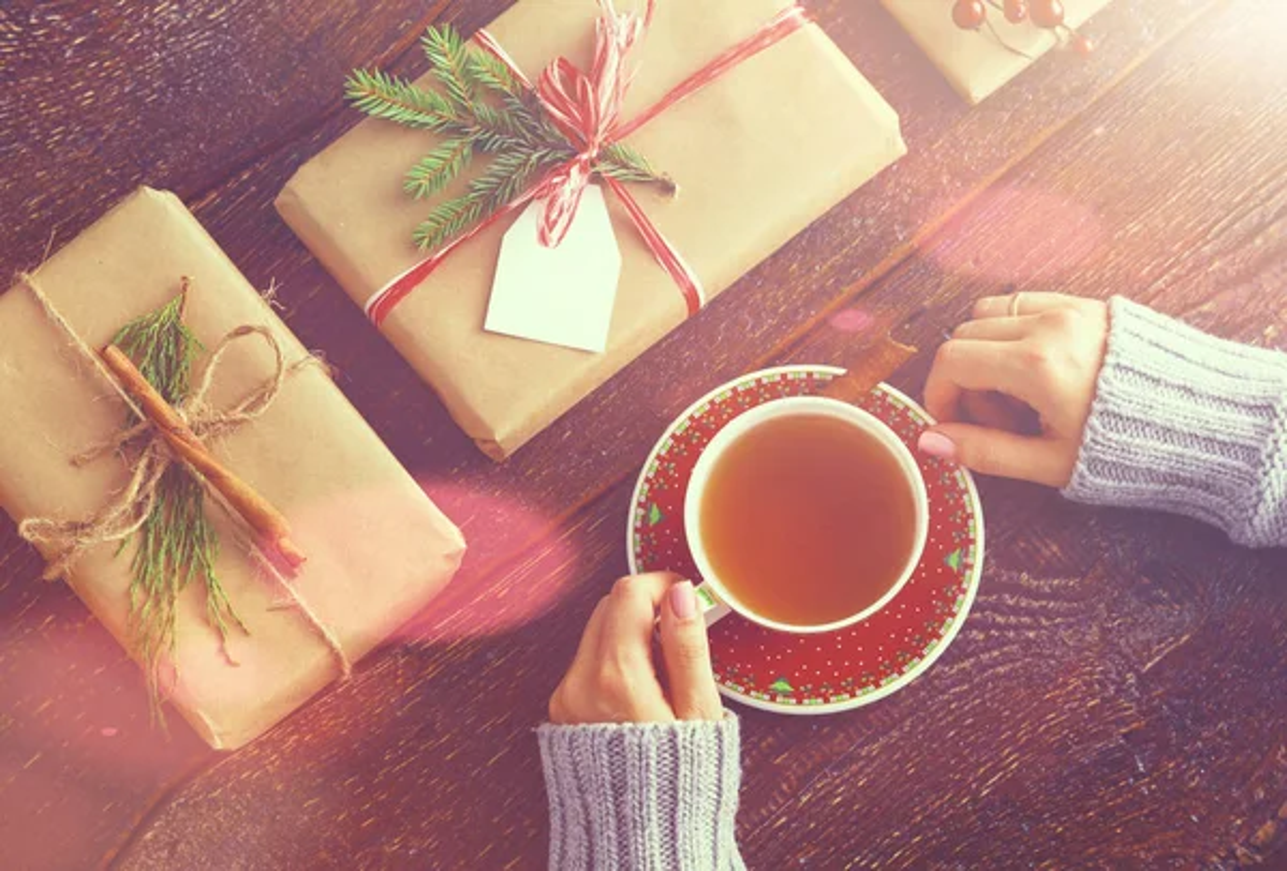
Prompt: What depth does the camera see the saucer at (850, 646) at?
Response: 0.728 metres

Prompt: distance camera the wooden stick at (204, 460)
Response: 0.687 metres

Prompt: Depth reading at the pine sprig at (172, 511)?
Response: 0.701 metres

